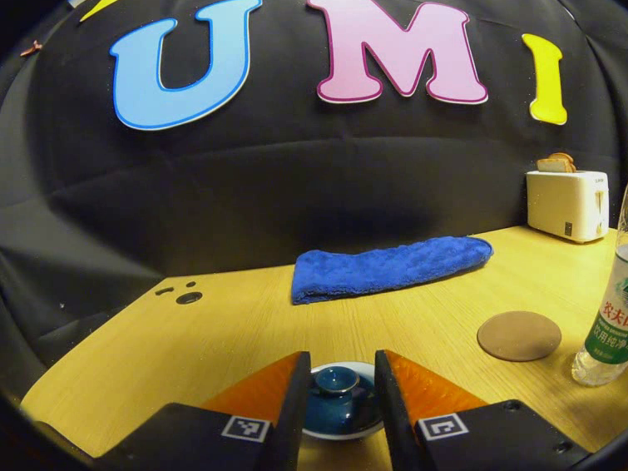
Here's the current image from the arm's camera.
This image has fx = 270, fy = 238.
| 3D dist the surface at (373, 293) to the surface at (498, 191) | 38.7 cm |
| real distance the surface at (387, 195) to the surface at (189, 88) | 42.7 cm |
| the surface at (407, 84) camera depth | 36.5 cm |
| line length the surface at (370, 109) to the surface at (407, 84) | 8.8 cm |
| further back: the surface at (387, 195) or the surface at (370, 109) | The surface at (387, 195) |
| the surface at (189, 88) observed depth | 35.4 cm |
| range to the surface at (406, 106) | 39.0 cm |
